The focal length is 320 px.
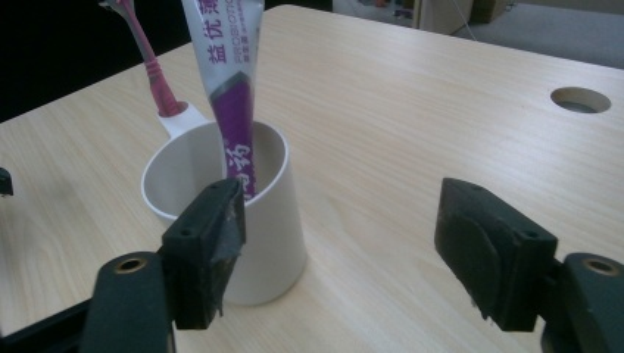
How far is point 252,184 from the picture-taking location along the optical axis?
168 mm

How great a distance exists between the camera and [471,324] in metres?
0.18

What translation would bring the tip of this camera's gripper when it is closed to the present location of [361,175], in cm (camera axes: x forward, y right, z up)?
(16.9, 3.5, 0.7)

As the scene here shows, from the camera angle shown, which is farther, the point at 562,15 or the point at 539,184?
the point at 562,15

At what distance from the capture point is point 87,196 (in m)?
0.30

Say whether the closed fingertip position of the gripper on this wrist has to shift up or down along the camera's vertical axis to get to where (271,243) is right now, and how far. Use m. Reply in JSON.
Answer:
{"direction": "down", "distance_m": 0.030}

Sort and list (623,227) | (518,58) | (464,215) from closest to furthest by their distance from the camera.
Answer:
(464,215)
(623,227)
(518,58)

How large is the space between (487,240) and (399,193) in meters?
0.19

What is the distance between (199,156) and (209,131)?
1.7 cm

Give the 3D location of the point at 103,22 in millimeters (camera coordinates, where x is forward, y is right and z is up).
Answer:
(522, -341, 253)

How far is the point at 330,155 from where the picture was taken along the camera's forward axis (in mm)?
305

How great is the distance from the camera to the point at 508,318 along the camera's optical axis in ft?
0.23

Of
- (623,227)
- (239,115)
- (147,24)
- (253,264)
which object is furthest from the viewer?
(147,24)

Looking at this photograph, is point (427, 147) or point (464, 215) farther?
point (427, 147)

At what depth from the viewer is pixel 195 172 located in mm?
197

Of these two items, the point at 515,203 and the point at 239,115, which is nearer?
the point at 239,115

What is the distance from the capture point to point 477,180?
26.3 centimetres

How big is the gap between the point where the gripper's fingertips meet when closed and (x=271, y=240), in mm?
72

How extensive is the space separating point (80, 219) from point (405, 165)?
0.962 feet

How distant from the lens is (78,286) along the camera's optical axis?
234 millimetres

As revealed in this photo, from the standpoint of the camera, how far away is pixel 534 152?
278mm

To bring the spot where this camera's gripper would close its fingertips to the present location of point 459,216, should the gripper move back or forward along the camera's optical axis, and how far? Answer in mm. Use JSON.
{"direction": "back", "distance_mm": 27}

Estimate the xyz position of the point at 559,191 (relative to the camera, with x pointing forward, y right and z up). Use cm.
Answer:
(24.5, 19.2, -1.2)

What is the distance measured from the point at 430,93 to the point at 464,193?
0.31 metres

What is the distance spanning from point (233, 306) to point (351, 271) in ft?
0.27

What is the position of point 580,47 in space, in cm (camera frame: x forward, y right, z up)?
(163.4, 138.3, 66.1)

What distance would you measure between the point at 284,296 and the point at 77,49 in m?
0.55
